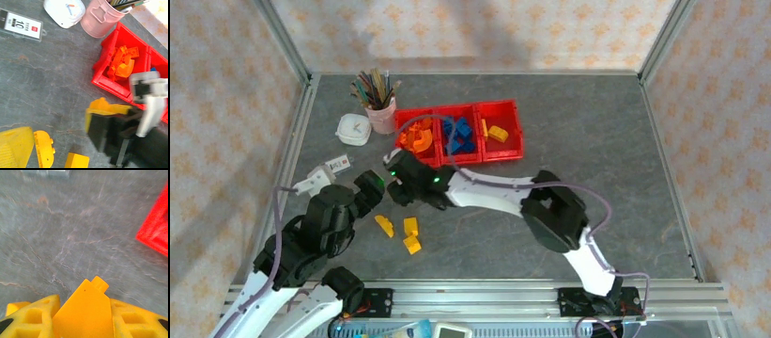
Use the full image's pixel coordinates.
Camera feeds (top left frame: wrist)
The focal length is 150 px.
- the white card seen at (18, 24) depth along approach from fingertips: 25.5 cm.
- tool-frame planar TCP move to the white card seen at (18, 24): 18.3 cm left / 4.4 cm up.
